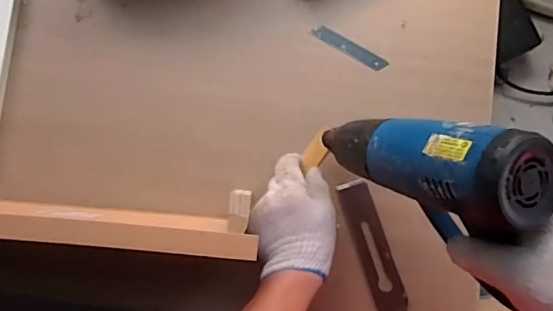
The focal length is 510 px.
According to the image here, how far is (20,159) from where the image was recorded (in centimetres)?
61.2

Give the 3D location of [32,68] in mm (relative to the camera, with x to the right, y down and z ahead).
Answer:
(-305, -109, 623)

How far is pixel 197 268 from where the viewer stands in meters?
0.661

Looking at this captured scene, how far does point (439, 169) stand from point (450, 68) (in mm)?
290

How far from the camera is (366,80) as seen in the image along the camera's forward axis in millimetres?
633

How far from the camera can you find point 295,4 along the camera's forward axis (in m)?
0.644

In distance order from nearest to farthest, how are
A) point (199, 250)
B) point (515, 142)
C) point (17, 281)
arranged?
point (515, 142) < point (199, 250) < point (17, 281)

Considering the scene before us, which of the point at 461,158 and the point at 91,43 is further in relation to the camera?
the point at 91,43

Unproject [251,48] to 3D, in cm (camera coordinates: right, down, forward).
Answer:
(-3.2, -14.1, 65.9)

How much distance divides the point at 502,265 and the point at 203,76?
1.402ft

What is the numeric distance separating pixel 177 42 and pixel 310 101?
193mm

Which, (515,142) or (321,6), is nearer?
(515,142)

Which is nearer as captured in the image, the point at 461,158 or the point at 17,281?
the point at 461,158

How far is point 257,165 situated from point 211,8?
0.214 metres

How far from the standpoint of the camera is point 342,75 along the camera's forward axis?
24.98 inches

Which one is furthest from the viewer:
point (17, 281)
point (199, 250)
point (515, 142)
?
point (17, 281)

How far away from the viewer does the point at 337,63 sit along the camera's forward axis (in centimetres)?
63.5

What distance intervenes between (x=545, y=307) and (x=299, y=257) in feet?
0.750

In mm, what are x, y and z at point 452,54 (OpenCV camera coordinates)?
(219, -127, 635)

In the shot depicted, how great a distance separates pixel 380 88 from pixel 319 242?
0.216 meters

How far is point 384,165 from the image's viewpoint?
0.453m

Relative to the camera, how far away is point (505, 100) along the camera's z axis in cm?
83.7

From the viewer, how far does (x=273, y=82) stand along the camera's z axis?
65.6 centimetres
